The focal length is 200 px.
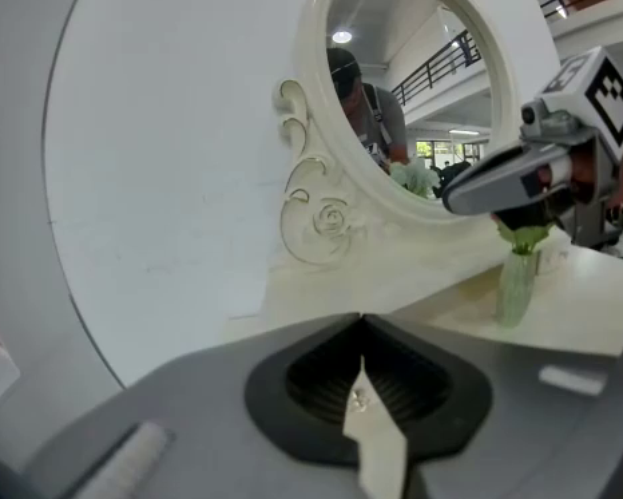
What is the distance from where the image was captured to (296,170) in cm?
30.3

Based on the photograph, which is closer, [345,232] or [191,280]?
[345,232]

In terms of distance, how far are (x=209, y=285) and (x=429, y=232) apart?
0.453 m

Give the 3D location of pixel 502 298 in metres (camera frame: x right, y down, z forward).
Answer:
(0.281, 0.091, 0.226)

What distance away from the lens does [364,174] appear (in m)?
0.301

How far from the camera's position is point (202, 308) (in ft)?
1.397

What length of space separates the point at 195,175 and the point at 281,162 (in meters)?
0.153

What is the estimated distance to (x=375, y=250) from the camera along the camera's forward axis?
1.172 feet

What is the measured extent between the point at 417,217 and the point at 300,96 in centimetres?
29.1

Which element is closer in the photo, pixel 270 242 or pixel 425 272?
pixel 425 272

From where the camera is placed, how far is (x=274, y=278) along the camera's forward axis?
14.19 inches

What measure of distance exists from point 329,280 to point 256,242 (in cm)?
15.3

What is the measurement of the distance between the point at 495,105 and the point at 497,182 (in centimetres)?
50.3

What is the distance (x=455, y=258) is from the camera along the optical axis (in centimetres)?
30.4

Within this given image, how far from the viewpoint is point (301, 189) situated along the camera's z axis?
1.035ft

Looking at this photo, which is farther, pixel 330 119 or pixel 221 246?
pixel 221 246

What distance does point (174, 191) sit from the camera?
337mm

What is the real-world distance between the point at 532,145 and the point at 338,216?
10.49 inches

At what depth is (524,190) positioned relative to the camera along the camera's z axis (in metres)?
0.091

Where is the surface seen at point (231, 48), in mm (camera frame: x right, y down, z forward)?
(-154, -321, 235)

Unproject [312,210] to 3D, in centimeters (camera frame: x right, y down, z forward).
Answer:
(0.0, -6.3, 32.7)
